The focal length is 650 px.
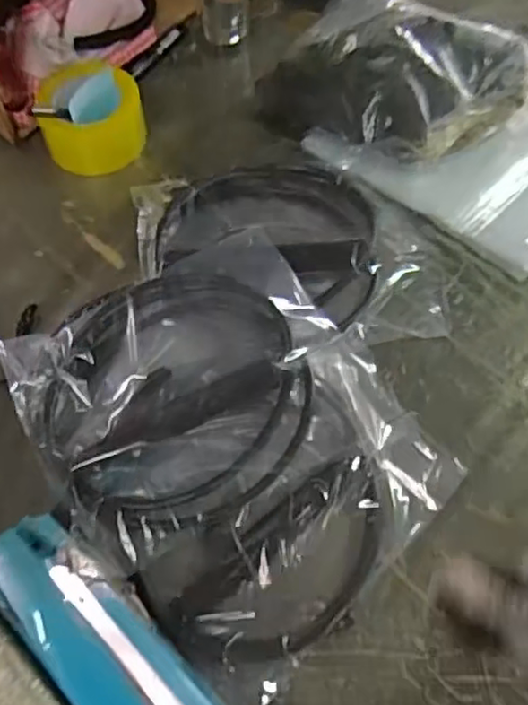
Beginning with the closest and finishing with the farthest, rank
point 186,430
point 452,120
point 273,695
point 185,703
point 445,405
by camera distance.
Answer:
point 185,703
point 273,695
point 186,430
point 445,405
point 452,120

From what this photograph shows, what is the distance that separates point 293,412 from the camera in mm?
576

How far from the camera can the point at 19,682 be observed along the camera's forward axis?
447mm

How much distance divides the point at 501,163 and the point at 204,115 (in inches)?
13.77

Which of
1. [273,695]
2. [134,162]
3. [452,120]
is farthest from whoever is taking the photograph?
[134,162]

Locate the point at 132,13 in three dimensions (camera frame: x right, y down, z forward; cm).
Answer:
(-16.4, -41.9, 82.1)

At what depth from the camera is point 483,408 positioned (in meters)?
0.611

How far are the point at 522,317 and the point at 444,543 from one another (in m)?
0.247

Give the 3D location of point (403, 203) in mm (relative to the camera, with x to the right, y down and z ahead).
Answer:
(152, -162, 723)

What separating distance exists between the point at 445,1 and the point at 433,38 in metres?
0.185

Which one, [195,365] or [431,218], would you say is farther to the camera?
[431,218]

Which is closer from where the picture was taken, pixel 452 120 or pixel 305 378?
pixel 305 378

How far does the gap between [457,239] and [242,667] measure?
1.555 ft

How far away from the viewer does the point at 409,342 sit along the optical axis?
0.644 meters

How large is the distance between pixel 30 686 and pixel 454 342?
18.65 inches

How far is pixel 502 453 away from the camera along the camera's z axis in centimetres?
58.9

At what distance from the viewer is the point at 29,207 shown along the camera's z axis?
740 millimetres

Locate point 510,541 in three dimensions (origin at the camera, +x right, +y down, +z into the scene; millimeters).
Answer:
(209, 161, 554)

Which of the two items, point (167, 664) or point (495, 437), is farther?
point (495, 437)

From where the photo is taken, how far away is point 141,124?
2.532 feet

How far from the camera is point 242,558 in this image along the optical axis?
1.707 feet

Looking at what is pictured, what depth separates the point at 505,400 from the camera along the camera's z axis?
61.6cm

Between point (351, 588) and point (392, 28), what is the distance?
602 millimetres
